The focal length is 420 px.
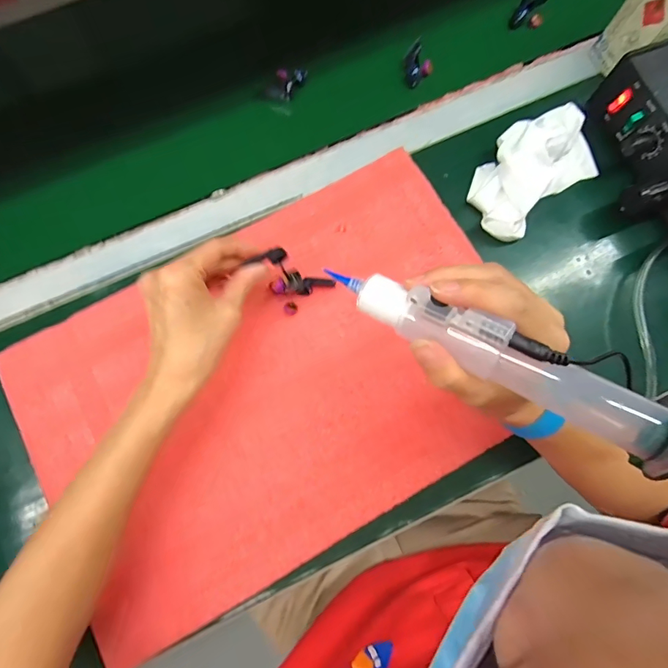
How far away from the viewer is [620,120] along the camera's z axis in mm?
388

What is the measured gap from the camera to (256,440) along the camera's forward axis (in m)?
0.338

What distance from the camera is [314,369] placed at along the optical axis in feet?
1.150

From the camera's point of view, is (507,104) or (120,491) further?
(507,104)

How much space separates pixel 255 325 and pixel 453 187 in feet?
0.755

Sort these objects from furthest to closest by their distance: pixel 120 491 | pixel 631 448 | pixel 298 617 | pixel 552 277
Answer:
1. pixel 298 617
2. pixel 552 277
3. pixel 120 491
4. pixel 631 448

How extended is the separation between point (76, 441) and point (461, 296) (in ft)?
1.056

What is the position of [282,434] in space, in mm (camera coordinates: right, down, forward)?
(-42, 81, 340)

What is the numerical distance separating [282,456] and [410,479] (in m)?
0.103

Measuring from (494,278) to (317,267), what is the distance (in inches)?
7.09

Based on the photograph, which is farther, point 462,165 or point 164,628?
point 462,165

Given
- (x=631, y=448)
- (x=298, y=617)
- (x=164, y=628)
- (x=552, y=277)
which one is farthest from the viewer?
(x=298, y=617)

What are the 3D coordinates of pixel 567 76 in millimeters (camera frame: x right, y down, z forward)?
(236, -261, 426)

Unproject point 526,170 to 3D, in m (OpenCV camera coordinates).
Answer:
(0.166, -0.142, 0.366)

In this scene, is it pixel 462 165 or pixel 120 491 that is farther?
pixel 462 165

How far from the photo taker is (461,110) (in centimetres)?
41.5

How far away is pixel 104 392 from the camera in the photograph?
34.4cm

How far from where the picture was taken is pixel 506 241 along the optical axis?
38.3 cm

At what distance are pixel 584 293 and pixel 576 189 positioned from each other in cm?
10.5

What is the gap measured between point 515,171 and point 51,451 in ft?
1.492

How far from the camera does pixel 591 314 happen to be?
0.383 meters

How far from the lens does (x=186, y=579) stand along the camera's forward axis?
1.060 feet

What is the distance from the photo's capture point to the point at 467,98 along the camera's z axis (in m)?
0.419
